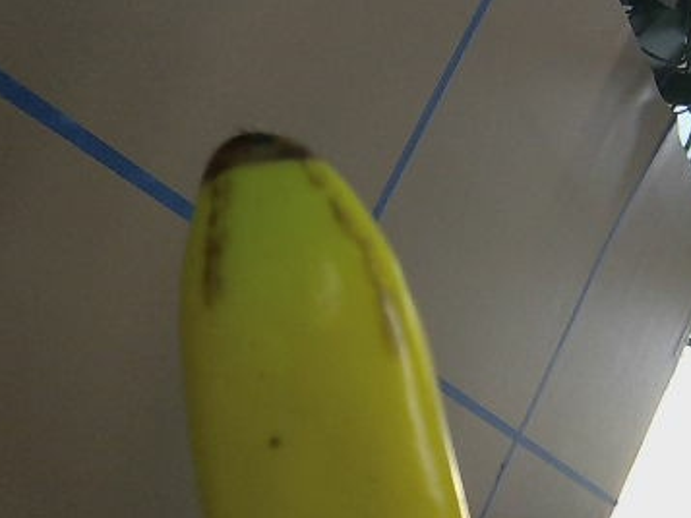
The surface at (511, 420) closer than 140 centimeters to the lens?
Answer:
yes
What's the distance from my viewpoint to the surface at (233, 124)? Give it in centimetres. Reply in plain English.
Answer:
The depth is 52 centimeters.
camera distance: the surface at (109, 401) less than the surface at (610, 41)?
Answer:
yes
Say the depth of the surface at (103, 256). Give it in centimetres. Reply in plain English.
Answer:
It's about 48 centimeters away.
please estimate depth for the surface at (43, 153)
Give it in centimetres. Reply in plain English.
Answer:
About 43 centimeters from the camera.
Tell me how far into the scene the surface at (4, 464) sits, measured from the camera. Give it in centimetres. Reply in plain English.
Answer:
It's roughly 47 centimeters from the lens.
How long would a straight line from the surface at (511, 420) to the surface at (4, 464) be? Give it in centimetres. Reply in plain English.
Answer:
I'd say 59 centimeters.
